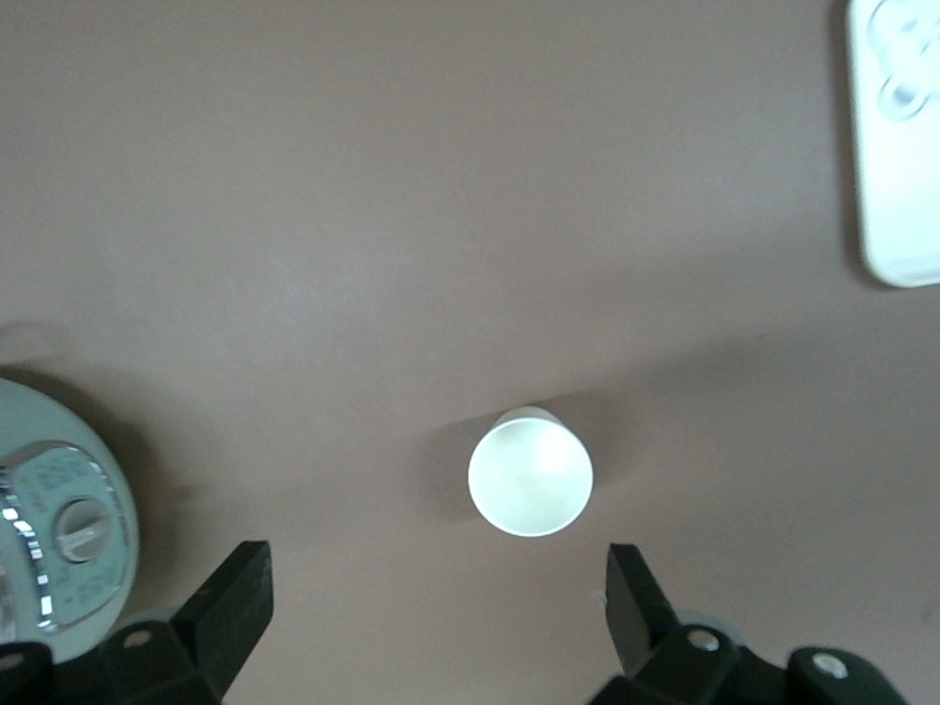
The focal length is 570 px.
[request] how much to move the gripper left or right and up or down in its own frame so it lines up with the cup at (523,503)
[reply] 4.1 cm to the right, then 4.7 cm down
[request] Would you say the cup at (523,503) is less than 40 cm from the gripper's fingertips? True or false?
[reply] True
